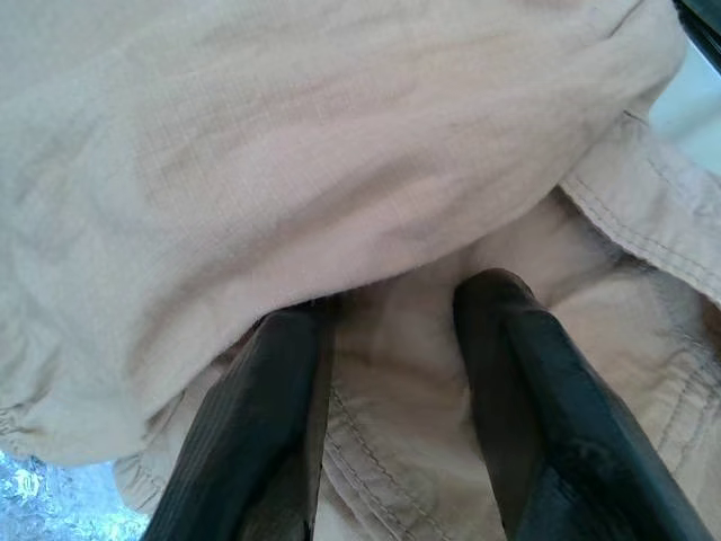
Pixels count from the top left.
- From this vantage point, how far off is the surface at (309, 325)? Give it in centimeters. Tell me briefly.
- The camera is separated from the surface at (309, 325) by 6.8 cm.
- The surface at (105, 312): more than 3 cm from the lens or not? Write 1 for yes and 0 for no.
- 1
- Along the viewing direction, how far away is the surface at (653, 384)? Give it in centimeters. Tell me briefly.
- Along the camera's viewing axis, the surface at (653, 384) is 9.2 cm out.
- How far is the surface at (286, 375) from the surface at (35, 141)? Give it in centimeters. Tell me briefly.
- As the crow flies, the surface at (286, 375) to the surface at (35, 141) is 6.5 cm.
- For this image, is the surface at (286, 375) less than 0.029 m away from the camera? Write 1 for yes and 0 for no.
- 0
